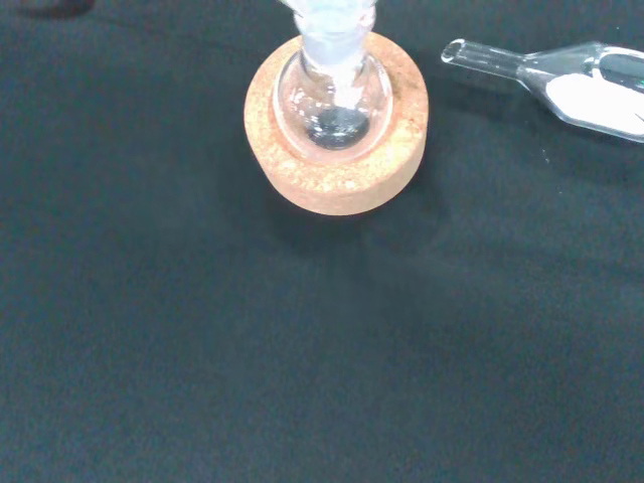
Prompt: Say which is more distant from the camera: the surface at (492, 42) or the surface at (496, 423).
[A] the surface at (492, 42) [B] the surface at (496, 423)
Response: A

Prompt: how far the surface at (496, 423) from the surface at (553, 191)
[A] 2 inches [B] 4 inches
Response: B

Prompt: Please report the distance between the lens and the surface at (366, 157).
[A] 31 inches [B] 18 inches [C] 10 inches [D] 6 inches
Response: C

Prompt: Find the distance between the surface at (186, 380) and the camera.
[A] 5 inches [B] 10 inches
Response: B

